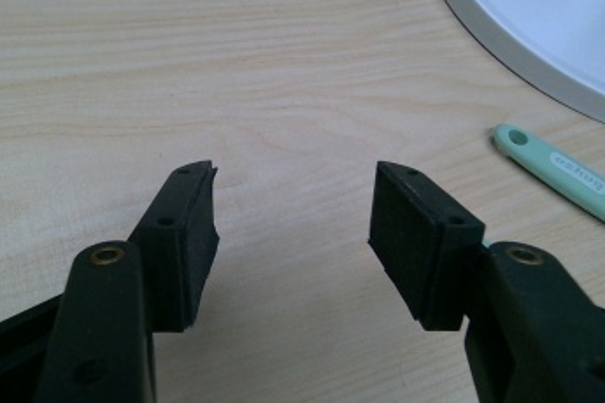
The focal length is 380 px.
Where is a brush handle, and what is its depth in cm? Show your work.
Pixel: (593, 193)
Endpoints: (562, 194), (581, 165)
Size in pixels = sqrt((581 - 562)**2 + (194 - 165)**2) = 35 px
True size ~ 1.5 cm
Depth = focal length * true size / size in pixels = 380 * 1.5 / 35 = 16.3 cm
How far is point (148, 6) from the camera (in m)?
0.170
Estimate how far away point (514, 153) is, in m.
0.155
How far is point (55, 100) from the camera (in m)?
0.140
